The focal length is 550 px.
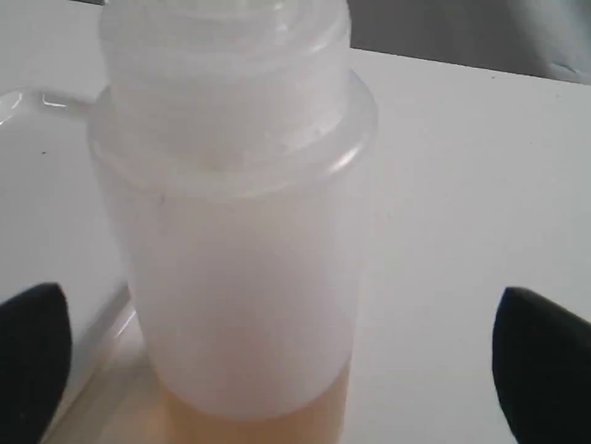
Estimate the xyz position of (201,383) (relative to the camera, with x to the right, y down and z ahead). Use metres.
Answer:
(-0.026, 0.044, 0.151)

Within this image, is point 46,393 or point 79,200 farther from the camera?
point 79,200

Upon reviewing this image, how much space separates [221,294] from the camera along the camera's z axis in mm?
125

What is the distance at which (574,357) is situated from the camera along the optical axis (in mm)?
94

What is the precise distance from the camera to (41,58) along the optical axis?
1.443 feet

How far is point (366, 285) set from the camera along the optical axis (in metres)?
0.280

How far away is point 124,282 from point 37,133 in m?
0.154

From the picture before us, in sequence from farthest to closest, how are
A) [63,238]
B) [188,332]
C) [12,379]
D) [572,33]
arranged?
[572,33], [63,238], [188,332], [12,379]

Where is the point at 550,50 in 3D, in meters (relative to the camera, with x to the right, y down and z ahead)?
(0.486, -0.327, 1.066)

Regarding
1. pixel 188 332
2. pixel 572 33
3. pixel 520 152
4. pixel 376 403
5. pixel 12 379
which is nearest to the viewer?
pixel 12 379

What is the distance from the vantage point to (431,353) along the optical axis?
0.253 m

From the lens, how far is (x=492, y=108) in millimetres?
418

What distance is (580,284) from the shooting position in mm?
290

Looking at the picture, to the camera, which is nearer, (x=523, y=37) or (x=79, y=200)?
(x=79, y=200)

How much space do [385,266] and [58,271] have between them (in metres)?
0.167

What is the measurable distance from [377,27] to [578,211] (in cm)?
85.9

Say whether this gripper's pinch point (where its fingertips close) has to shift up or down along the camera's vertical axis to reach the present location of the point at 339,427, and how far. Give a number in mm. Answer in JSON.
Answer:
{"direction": "down", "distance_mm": 56}

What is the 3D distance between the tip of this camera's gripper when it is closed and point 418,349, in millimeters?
149

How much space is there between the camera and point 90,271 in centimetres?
27.7

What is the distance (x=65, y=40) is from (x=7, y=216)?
227mm

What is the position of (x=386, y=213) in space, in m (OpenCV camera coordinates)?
(0.053, -0.005, 0.322)

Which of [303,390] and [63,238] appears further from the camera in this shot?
[63,238]

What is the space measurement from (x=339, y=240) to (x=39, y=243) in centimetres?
16.0

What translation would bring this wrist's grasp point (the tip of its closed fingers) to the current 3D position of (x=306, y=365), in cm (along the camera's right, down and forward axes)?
(0.5, 1.6, 3.3)

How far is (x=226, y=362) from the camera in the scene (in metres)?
0.142

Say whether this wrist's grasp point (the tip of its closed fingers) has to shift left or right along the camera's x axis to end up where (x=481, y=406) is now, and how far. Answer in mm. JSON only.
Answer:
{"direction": "right", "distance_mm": 79}

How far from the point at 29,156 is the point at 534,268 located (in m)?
0.305
